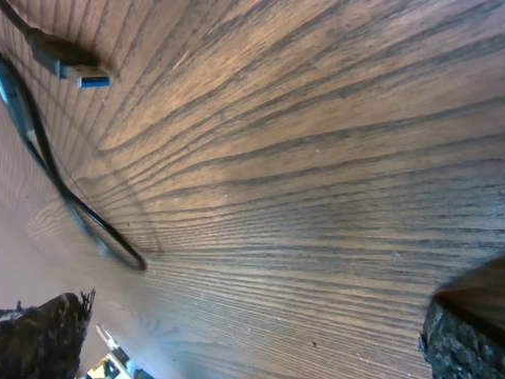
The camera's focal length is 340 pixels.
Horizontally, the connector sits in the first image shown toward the left.
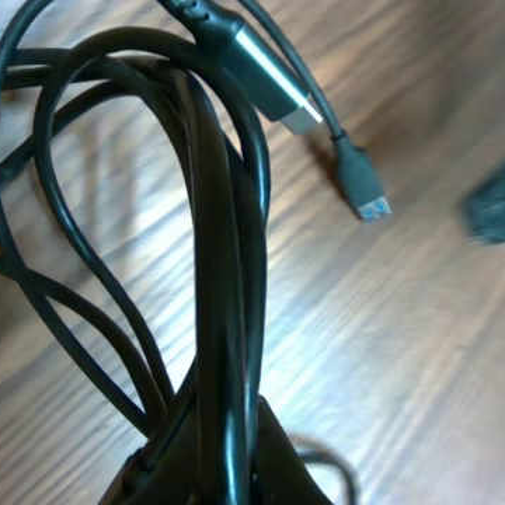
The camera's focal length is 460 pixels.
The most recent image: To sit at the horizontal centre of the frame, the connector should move left.
